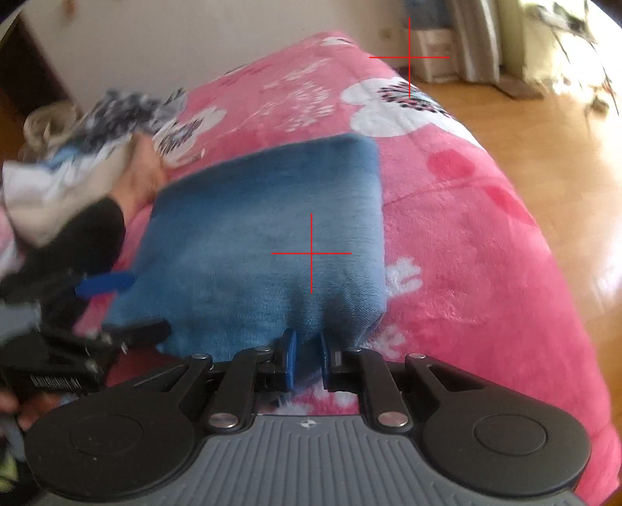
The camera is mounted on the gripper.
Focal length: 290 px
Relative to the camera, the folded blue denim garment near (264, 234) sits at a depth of 187 mm.
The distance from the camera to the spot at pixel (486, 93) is 1143 mm.
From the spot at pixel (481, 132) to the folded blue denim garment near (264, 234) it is 1249 mm.
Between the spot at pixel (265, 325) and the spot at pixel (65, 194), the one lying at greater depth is the spot at pixel (65, 194).
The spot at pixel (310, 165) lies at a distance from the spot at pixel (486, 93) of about 1626 mm.
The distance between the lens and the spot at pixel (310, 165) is 202 mm.
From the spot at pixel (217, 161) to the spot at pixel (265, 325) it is 345 mm.
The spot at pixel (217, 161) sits 413 mm from the camera.
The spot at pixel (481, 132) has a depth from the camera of 984 mm.
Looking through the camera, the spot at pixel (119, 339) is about 161 mm away.
